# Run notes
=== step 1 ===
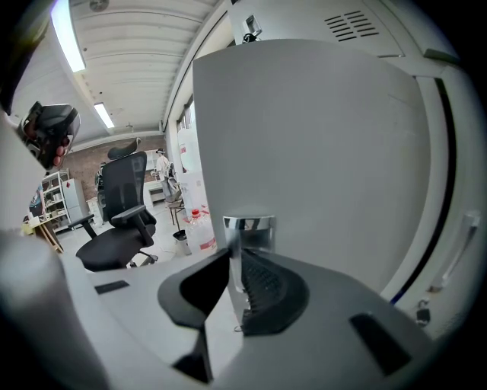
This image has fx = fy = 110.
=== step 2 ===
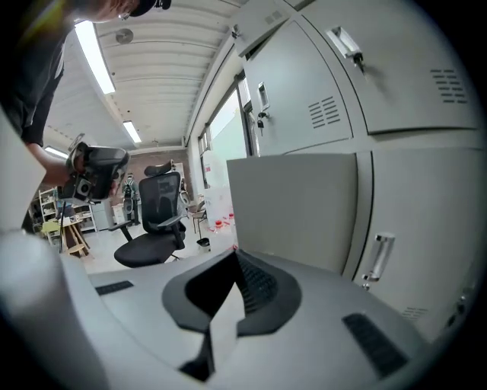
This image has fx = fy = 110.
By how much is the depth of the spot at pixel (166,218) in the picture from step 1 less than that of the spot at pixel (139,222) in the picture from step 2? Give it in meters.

0.65

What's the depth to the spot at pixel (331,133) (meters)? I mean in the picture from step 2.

0.19

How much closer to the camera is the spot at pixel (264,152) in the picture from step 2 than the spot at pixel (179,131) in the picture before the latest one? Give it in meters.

0.74

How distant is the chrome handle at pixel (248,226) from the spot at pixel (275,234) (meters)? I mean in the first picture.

0.03

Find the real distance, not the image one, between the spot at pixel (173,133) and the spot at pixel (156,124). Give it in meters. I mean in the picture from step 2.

0.81

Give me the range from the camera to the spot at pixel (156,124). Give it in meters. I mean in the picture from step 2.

2.56

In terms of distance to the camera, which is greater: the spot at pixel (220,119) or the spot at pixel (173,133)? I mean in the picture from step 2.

spot at pixel (173,133)

